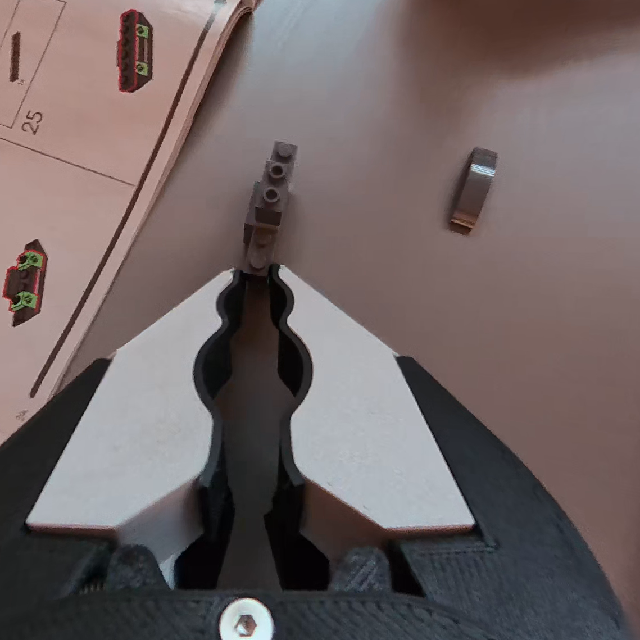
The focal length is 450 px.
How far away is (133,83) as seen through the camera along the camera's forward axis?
0.161 metres

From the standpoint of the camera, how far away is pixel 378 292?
15.7 centimetres

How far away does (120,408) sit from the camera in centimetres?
8.0

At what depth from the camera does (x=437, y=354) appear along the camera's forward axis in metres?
0.154

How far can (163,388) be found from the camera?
85mm

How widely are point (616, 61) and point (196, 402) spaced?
0.675 feet

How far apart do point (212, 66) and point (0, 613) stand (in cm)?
17.7

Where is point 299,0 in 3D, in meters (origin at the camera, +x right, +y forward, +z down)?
(-0.010, 0.186, -0.133)

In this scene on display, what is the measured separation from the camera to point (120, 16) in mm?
164

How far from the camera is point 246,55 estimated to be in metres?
0.177

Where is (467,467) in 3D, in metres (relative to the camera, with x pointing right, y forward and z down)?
(0.022, 0.076, 0.023)

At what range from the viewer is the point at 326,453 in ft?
0.249

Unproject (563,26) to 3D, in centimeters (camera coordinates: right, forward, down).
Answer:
(9.3, 19.1, -11.6)

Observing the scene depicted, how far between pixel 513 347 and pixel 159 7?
179 mm

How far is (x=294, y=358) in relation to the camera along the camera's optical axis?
0.103 metres
